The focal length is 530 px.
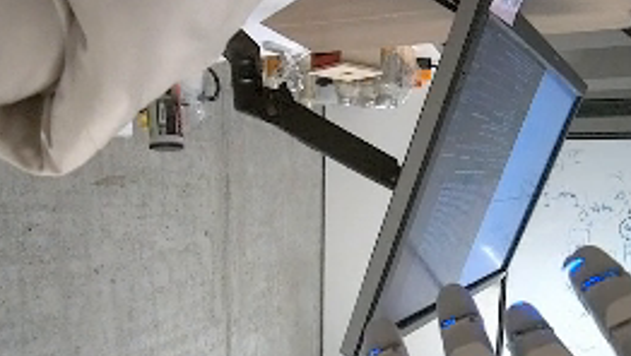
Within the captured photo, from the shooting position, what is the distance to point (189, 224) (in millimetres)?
1562

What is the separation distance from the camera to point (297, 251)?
86.43 inches

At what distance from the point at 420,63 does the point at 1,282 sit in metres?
1.47

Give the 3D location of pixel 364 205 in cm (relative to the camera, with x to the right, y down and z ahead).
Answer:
(22.0, 12.3, 232.5)

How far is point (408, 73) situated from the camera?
5.543ft

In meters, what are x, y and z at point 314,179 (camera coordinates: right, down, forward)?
(0.001, 0.020, 2.307)

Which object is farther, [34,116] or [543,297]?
[543,297]

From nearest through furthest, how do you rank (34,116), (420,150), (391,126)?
1. (34,116)
2. (420,150)
3. (391,126)

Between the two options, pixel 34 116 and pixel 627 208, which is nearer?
pixel 34 116

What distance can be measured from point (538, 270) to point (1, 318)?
1589 mm

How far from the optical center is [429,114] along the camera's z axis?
21.12 inches

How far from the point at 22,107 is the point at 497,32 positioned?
1.510ft

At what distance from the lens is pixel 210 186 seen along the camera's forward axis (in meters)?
1.66

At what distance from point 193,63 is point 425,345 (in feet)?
6.83

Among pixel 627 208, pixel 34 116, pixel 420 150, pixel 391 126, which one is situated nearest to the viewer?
pixel 34 116

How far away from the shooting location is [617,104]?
176.9cm

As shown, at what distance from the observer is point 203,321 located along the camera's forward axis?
1.62 m

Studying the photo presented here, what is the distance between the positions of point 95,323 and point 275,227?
0.87m

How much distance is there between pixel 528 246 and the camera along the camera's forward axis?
5.974 ft

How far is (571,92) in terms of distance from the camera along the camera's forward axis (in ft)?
3.19

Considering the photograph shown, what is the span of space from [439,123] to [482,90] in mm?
89

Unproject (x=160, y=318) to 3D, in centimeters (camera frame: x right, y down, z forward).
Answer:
(-42.4, 36.1, 144.7)

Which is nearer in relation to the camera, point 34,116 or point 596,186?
point 34,116
